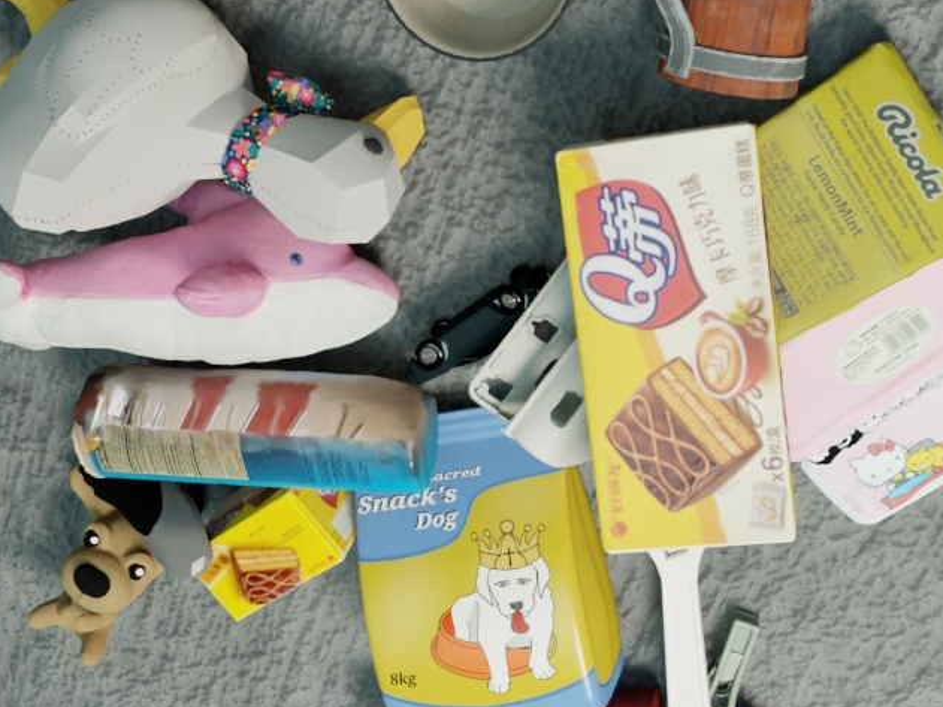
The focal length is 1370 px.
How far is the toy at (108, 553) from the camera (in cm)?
100.9
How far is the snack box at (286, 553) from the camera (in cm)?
95.8
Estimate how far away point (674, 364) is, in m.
0.739
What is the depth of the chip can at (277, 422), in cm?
89.6
